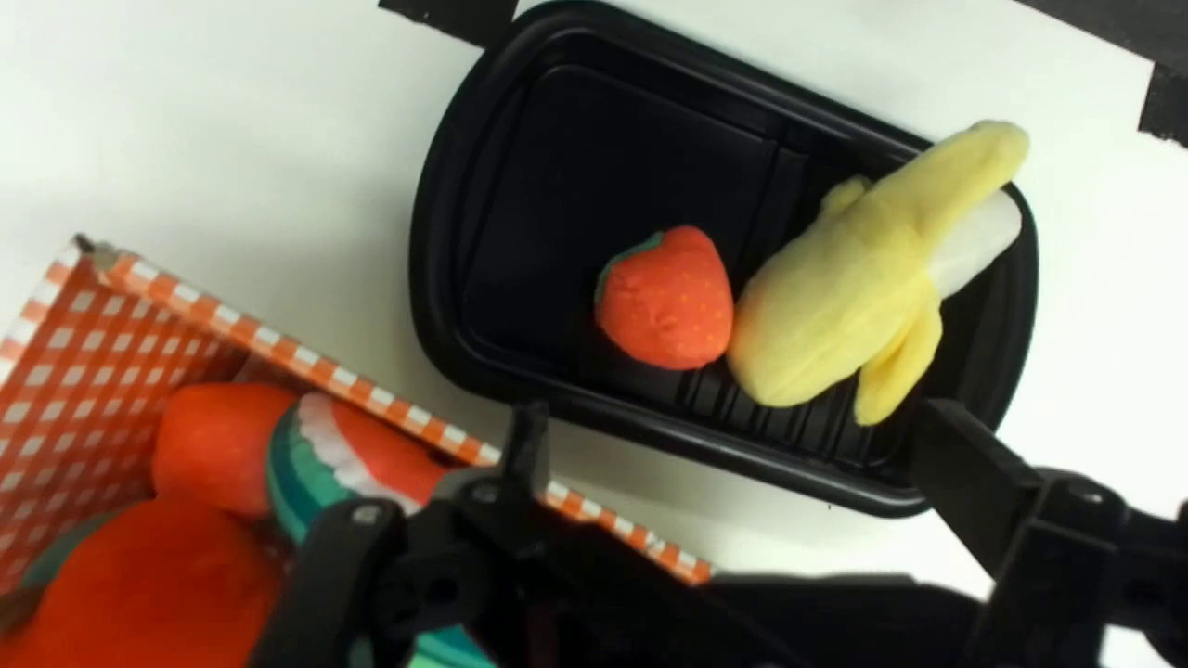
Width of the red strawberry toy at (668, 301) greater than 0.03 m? yes
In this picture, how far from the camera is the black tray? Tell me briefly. 0.277 m from the camera.
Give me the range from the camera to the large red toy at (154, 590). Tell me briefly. It's about 0.159 m away.
